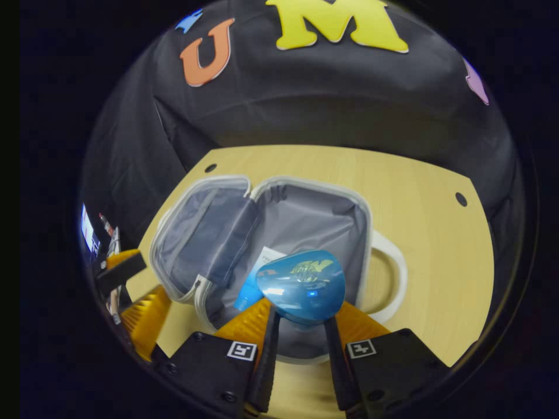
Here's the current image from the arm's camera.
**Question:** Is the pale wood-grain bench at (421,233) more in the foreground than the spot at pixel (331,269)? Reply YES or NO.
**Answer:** NO.

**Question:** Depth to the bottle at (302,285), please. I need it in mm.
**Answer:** Around 105 millimetres.

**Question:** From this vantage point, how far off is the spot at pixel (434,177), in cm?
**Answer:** Around 38.8 centimetres.

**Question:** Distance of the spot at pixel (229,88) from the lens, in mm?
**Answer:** Around 483 millimetres.

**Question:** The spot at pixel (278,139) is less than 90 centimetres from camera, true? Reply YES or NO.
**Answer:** YES.

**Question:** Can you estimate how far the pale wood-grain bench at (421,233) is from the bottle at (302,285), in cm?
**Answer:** Around 33.8 centimetres.

